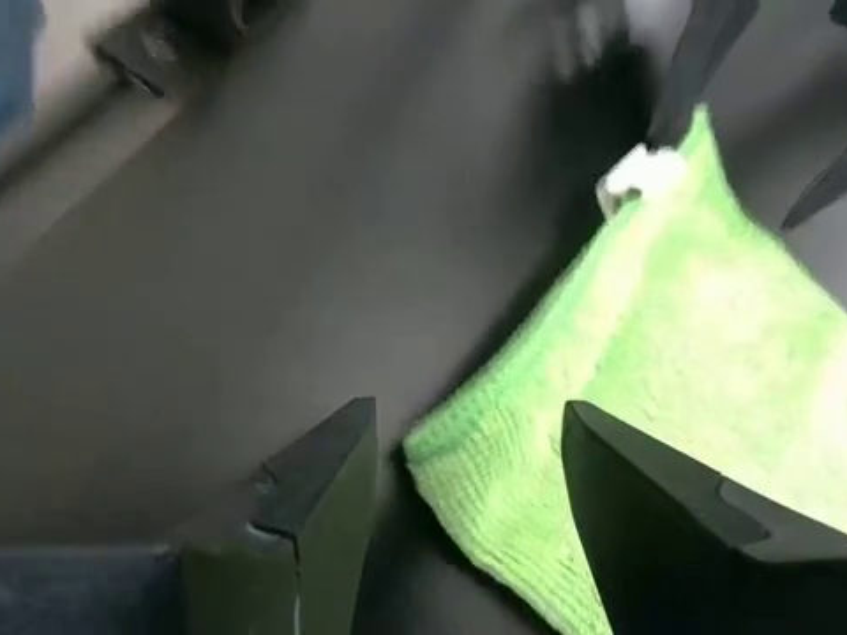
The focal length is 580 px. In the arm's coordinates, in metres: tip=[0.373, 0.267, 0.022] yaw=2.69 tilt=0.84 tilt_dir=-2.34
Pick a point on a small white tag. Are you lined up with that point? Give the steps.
Small white tag: at (648, 173)
Spot straight below the gripper: (433, 441)
Gap right in the image ≈ 0.060 m
Gap up in the image ≈ 0.078 m
Image right, in the arm's axes = (cos(yaw), sin(yaw)) = (cos(2.69), sin(2.69)) = (-0.900, 0.436)
Image up, in the arm's axes = (-sin(yaw), cos(yaw)) = (-0.436, -0.900)
Move = gap right × image right + gap up × image up = 0.060 × (-0.900, 0.436) + 0.078 × (-0.436, -0.900) = (-0.088, -0.044) m
New position = tip + move = (0.373, 0.267) + (-0.088, -0.044) = (0.285, 0.223) m
Distance to move = √((-0.088)² + (-0.044)²) = 0.098 m
Lined up (within 0.02 m)? 0.098 ≥ 0.02, so no
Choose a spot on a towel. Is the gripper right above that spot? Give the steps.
Towel: at (687, 332)
Spot straight below the gripper: (433, 441)
Gap right in the image ≈ 0.082 m
Gap up in the image ≈ 0.040 m
Image right, in the arm's axes = (cos(yaw), sin(yaw)) = (cos(2.69), sin(2.69)) = (-0.900, 0.436)
Image up, in the arm's axes = (-sin(yaw), cos(yaw)) = (-0.436, -0.900)
Move = gap right × image right + gap up × image up = 0.082 × (-0.900, 0.436) + 0.040 × (-0.436, -0.900) = (-0.091, 0.000) m
New position = tip + move = (0.373, 0.267) + (-0.091, 0.000) = (0.282, 0.267) m
Distance to move = √((-0.091)² + 0.000²) = 0.091 m
Lined up (within 0.02 m)? 0.091 ≥ 0.02, so no
